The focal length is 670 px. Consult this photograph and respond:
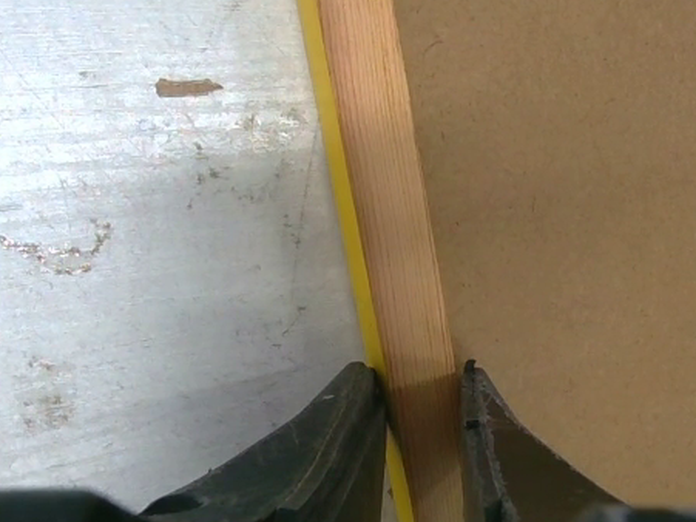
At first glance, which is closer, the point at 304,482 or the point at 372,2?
the point at 304,482

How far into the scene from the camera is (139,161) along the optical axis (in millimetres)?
144

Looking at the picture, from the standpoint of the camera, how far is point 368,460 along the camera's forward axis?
0.289ft

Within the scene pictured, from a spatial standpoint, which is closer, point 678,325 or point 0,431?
point 0,431

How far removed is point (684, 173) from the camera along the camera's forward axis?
6.30 inches

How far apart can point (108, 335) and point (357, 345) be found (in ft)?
0.171

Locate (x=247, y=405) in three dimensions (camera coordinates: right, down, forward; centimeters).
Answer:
(-2.2, 3.2, 15.1)

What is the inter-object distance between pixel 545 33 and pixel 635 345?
7.9 centimetres

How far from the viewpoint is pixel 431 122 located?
147mm

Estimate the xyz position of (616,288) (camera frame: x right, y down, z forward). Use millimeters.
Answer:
(67, 7, 159)

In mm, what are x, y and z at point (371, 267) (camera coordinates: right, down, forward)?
(5, 2, 139)

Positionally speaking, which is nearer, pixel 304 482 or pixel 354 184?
pixel 304 482

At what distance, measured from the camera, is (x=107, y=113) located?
0.142 m

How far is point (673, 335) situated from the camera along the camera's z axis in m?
0.163

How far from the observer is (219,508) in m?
0.072

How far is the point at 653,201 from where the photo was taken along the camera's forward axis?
15.9 centimetres

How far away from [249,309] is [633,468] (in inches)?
4.16

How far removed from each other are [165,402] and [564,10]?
124 millimetres

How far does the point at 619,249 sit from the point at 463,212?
42 millimetres

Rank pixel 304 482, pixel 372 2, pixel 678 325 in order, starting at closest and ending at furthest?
pixel 304 482
pixel 372 2
pixel 678 325

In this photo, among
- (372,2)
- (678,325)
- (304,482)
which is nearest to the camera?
(304,482)

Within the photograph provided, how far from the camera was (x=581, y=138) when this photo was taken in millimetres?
154

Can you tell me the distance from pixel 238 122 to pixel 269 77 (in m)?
0.012
